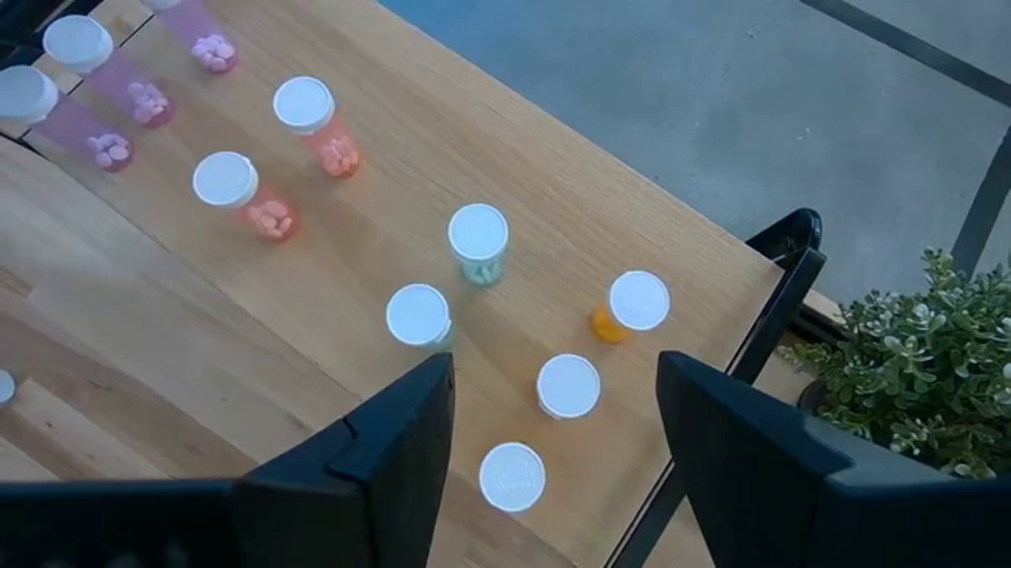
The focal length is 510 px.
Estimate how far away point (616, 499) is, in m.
0.262
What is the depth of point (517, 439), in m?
0.267
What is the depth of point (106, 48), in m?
0.244
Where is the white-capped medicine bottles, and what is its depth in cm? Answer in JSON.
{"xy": [477, 234], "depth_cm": 22.5}
